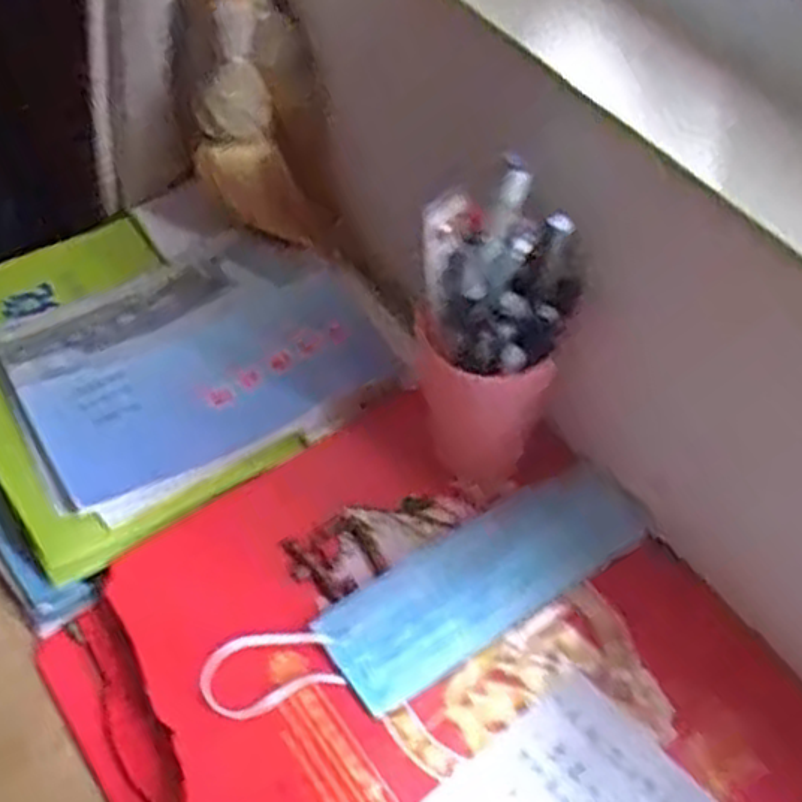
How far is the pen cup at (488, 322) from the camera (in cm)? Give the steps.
Edges: (511, 154), (484, 489)
Actual size ≈ 16.6 cm
Size in pixels = sqrt((511 - 484)^2 + (489 - 154)^2) = 336 px
Focal length ≈ 1060 px
Distance = focal length * actual size / size in pixels = 1060 * 16.6 / 336 = 52.4 cm
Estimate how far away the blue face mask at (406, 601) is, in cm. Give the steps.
Edges: (227, 718), (642, 505)
Actual size ≈ 23.7 cm
Size in pixels = sqrt((642 - 227)^2 + (718 - 505)^2) = 466 px
Distance = focal length * actual size / size in pixels = 1060 * 23.7 / 466 = 53.9 cm
